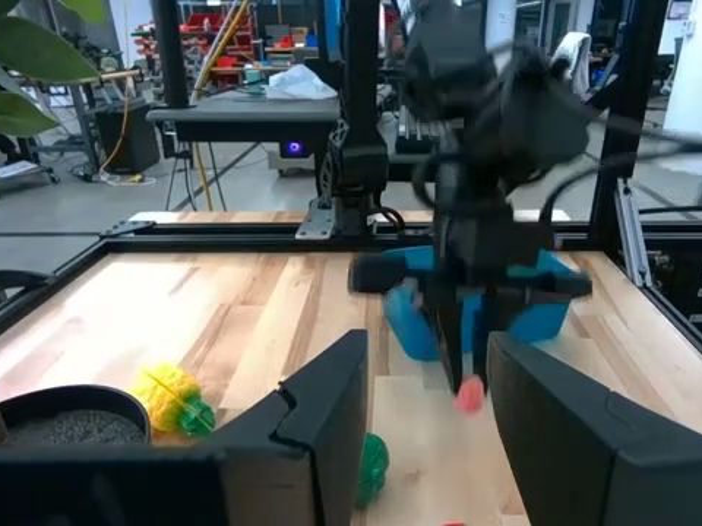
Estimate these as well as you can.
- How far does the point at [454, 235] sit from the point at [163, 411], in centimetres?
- Estimated: 29.4 centimetres.
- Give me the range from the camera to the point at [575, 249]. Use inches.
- Around 32.2 inches.
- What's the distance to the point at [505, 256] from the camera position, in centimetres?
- The camera is 32.7 centimetres from the point at [505, 256].
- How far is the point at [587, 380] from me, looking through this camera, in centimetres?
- I'd say 7.6 centimetres.
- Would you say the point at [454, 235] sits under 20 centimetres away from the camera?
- Nope.
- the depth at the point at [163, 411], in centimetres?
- 42.5 centimetres.
